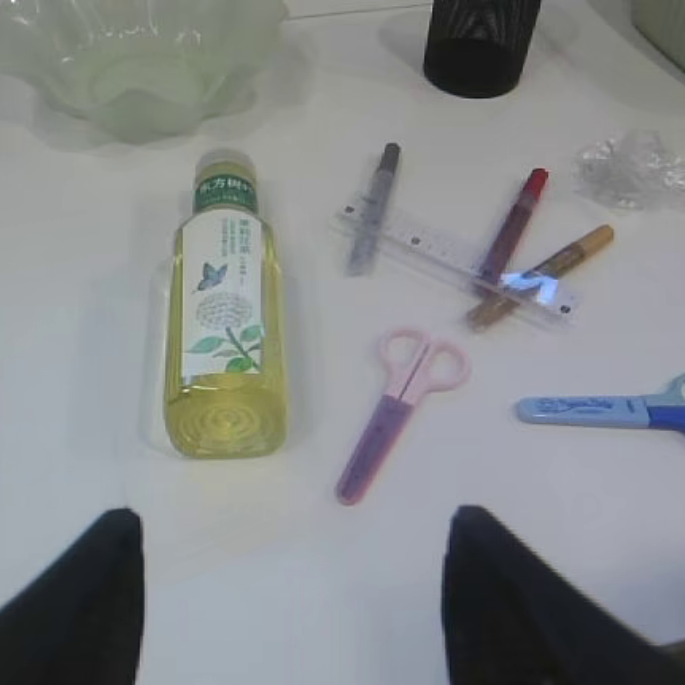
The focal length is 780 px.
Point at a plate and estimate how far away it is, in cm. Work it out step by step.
Pixel: (135, 62)
Edge pixels: (2, 72), (259, 72)
Apparent size = 259 − 2 = 257 px
True size ≈ 19.3 cm
Distance = focal length × true size ÷ apparent size = 780 × 19.3 ÷ 257 = 58.6 cm
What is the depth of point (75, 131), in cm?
59.3
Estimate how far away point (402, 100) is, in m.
0.619
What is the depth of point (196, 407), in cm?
37.1
